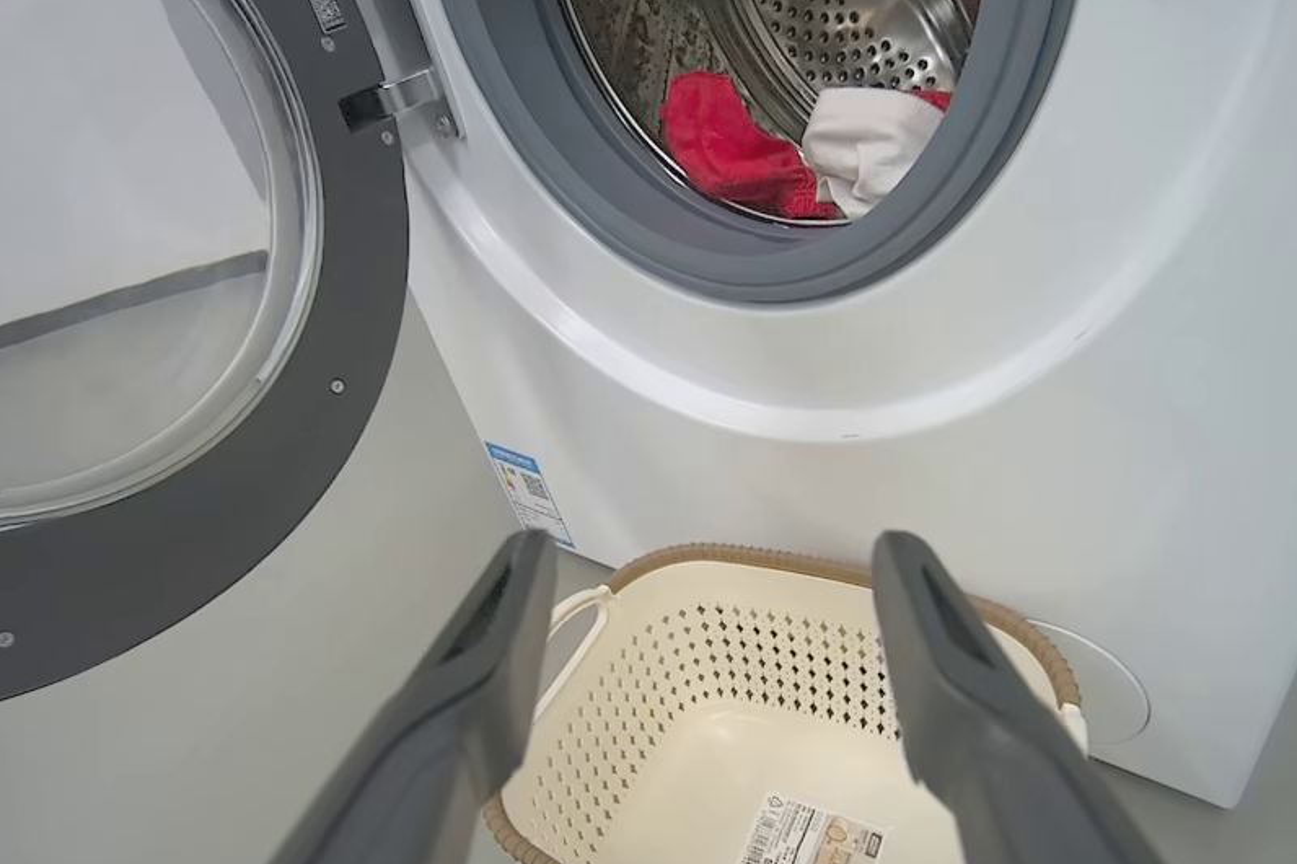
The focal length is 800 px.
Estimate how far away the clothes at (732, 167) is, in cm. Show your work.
Actual size ≈ 5.1 cm
Opposite edges: (706, 193), (769, 132)
Apparent size = √((769 − 706)² + (193 − 132)²) = 88 px
Depth = focal length × actual size / apparent size = 800 × 5.1 / 88 = 46.4 cm
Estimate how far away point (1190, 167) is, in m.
0.269
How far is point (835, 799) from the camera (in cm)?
50.1
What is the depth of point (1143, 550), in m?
0.361
